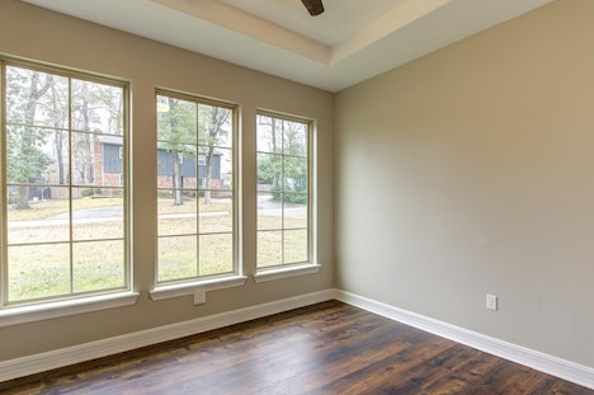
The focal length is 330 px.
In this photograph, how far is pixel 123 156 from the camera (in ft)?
9.30

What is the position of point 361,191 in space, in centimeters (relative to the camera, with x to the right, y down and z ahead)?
(75, -7, 376)

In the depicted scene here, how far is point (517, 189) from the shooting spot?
2.43 metres

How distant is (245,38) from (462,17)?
5.62 feet

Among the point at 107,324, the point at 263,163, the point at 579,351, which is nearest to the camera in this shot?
the point at 579,351

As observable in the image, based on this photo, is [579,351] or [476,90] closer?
[579,351]

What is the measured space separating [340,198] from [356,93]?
1.25 m

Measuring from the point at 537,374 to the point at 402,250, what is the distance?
142 centimetres

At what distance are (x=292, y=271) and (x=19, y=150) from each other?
8.39 feet

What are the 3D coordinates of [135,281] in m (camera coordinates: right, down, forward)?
(-1.33, 0.70, 2.80)

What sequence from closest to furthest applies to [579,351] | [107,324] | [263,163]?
[579,351] < [107,324] < [263,163]

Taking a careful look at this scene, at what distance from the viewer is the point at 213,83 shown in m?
3.23

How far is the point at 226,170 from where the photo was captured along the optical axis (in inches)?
134

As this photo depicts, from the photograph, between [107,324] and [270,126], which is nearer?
[107,324]

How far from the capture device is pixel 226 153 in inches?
134

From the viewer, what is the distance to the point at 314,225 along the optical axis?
4002 millimetres

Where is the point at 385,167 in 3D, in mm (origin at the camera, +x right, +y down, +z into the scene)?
(945, -320, 3463)

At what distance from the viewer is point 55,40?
99.3 inches

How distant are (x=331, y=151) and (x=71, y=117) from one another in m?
2.61

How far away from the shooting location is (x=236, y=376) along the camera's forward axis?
2.27m

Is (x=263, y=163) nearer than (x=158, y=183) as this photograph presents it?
No

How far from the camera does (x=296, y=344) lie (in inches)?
108

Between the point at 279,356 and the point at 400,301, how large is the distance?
1392 millimetres
